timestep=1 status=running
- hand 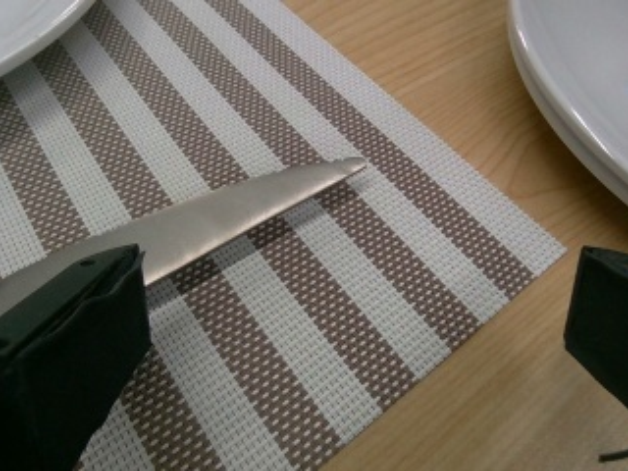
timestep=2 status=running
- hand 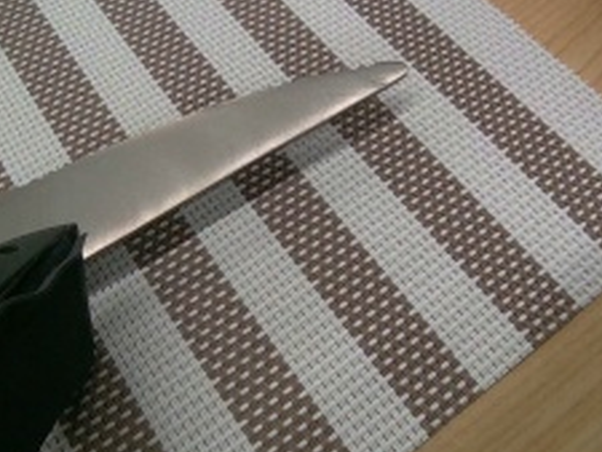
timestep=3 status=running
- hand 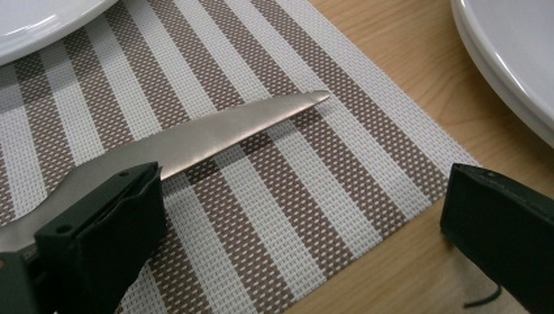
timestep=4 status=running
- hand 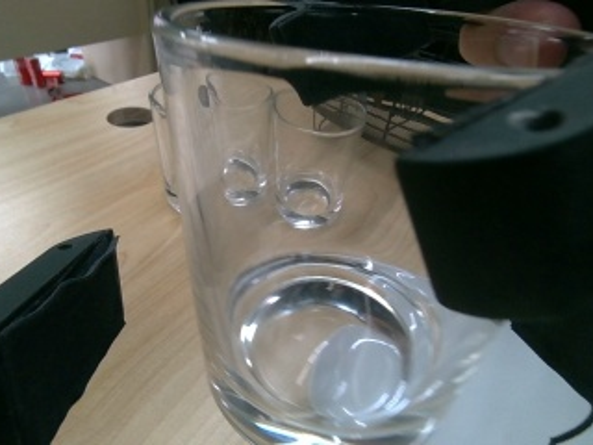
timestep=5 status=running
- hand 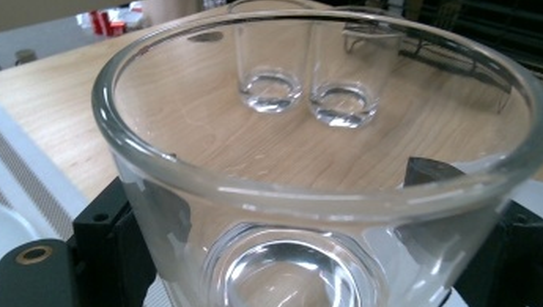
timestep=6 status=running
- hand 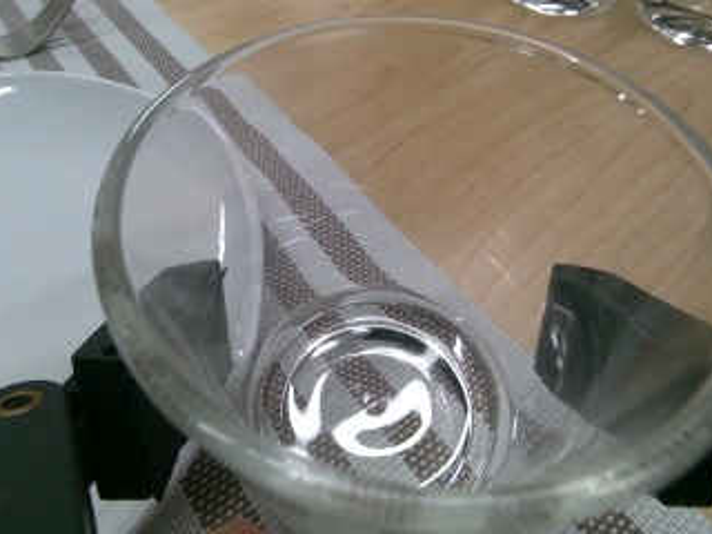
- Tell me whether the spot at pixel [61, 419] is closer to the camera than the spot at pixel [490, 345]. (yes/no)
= Yes
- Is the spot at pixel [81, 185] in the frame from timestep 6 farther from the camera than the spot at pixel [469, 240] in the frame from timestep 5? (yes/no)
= Yes
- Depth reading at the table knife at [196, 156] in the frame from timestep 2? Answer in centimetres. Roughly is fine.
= 10
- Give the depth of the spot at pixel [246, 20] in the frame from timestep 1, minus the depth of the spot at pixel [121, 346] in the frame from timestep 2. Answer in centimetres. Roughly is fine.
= 7
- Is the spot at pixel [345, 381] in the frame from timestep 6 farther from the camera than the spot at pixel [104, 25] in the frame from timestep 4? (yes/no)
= No
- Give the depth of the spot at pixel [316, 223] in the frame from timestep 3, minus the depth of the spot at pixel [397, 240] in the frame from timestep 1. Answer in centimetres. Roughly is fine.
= -2
